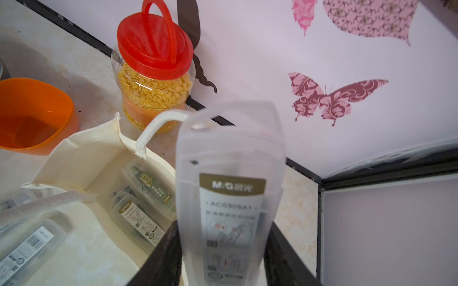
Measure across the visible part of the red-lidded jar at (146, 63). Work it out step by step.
Actual size ≈ 13.6 cm
Edge pixels: (114, 72), (193, 52)
Apparent size = √((193 - 114)² + (72 - 52)²) = 81 px
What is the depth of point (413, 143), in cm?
38.3
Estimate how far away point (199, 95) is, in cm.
48.0
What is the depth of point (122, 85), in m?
0.279
